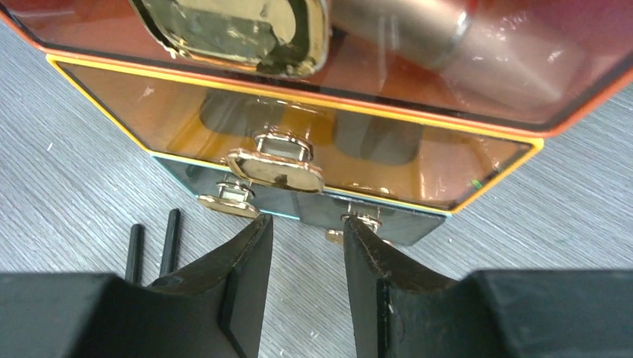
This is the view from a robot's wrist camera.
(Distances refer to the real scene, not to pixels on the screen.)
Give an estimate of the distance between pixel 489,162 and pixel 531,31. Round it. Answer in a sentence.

A string stretched from pixel 489,162 to pixel 531,31 would measure 5 cm.

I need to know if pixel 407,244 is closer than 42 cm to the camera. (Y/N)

Y

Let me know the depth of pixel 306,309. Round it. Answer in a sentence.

Pixel 306,309 sits 21 cm from the camera.

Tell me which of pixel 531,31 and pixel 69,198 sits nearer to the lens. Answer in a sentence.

Depth-wise, of pixel 531,31 and pixel 69,198, the nearer is pixel 531,31.

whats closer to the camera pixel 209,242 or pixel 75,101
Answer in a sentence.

In the comparison between pixel 209,242 and pixel 75,101, the closer to the camera is pixel 209,242.

